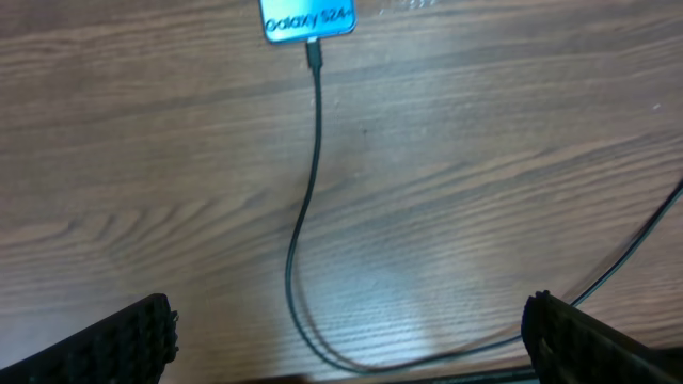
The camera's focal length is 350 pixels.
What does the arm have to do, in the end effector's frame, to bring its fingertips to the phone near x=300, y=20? 0.033 m to the left, 0.074 m up, 0.238 m forward
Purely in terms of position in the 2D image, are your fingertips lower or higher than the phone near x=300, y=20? Lower
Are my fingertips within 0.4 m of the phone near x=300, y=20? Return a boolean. True
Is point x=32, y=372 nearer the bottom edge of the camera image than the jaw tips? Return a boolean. True
